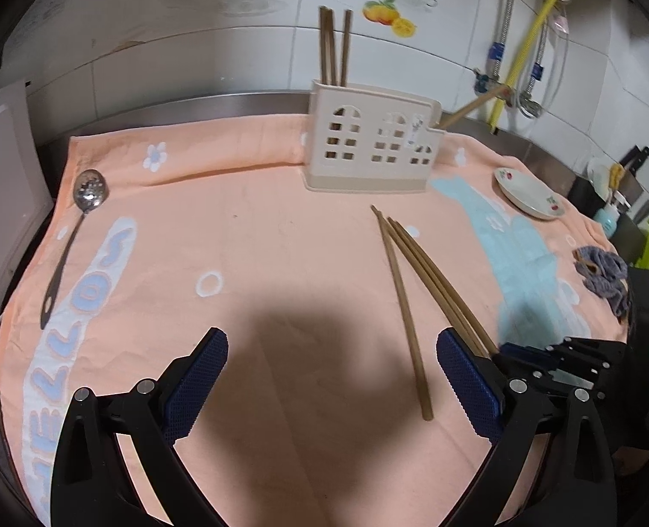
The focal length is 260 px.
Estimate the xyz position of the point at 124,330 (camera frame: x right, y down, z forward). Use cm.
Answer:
(-16.8, 5.7, 16.9)

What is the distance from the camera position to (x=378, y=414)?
0.156m

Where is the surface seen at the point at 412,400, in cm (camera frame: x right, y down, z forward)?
(6.2, 9.9, 16.3)

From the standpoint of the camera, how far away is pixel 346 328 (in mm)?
203

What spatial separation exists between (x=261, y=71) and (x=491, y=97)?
13.00 inches

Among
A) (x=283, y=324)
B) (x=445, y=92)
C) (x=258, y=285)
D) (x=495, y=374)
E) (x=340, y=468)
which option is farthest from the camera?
(x=445, y=92)

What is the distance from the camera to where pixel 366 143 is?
0.992ft

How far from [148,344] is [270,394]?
0.105 metres

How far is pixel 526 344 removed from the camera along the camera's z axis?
201mm

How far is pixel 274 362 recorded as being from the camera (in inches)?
6.92

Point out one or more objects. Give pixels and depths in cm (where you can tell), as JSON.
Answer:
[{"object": "small plate", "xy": [529, 194], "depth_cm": 45.2}, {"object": "whole slotted spoon", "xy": [74, 237]}, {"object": "grey cloth", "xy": [602, 275]}]

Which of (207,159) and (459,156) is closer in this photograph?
(207,159)

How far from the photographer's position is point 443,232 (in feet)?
1.036

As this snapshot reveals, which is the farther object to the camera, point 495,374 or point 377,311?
point 377,311

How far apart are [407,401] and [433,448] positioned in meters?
0.042

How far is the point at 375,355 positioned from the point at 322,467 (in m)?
0.092

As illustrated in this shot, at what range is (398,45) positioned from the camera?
0.312 m

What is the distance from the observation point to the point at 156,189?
0.313 metres
